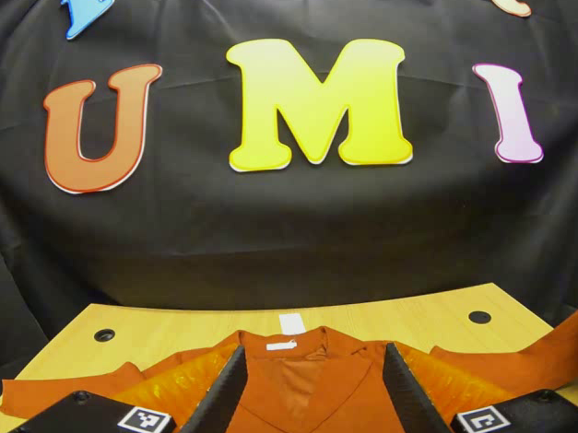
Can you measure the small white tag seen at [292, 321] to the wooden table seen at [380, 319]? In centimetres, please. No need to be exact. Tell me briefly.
Best guess: 20 centimetres.

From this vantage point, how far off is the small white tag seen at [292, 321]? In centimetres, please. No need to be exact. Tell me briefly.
Its depth is about 63 centimetres.

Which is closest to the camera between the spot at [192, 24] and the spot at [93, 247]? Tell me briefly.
The spot at [192, 24] is in front.

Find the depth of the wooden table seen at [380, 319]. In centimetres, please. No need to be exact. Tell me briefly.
Depth: 59 centimetres.

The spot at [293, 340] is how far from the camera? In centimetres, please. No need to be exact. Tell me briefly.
I'd estimate 55 centimetres.

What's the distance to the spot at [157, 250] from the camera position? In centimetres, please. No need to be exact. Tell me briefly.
That's 61 centimetres.

